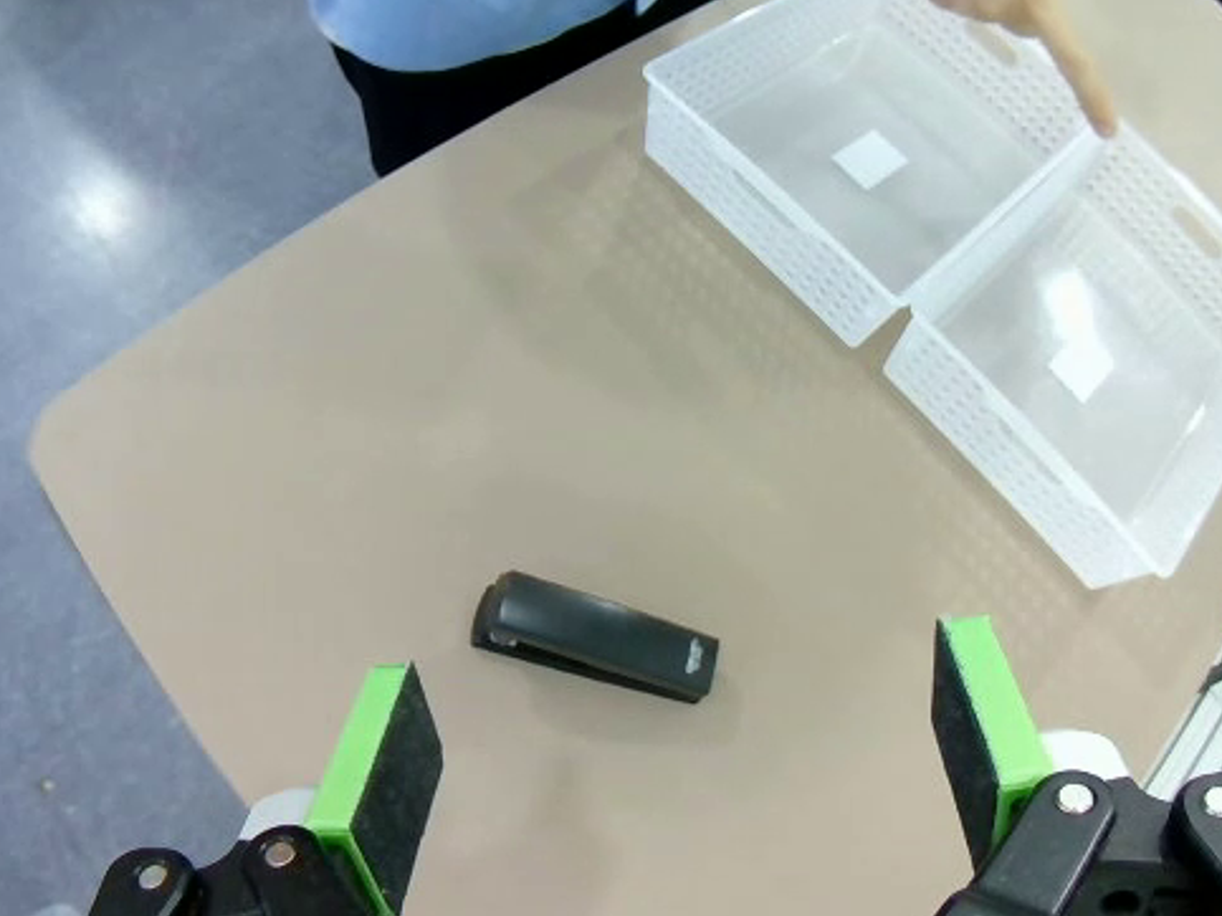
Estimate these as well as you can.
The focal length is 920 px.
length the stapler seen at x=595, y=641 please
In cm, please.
around 11.7cm
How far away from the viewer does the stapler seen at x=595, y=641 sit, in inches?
around 16.2in
